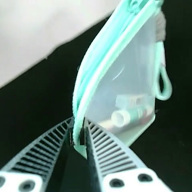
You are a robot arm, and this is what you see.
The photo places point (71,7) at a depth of 386 mm.
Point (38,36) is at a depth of 386 mm.
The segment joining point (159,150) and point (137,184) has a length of 257 mm.
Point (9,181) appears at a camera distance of 72 mm.
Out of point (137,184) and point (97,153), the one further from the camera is point (97,153).
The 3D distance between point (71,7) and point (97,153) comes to 369 mm.
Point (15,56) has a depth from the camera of 388 mm.
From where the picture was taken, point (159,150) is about 308 mm away.
